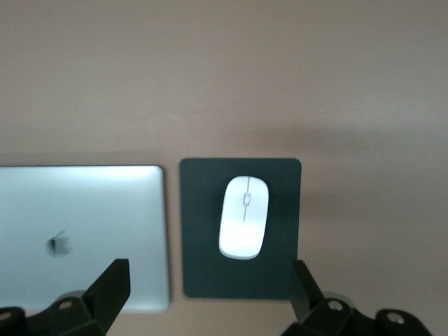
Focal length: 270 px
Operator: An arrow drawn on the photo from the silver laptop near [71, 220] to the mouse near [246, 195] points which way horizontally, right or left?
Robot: right
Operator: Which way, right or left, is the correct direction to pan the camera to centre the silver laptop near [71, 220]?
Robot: left
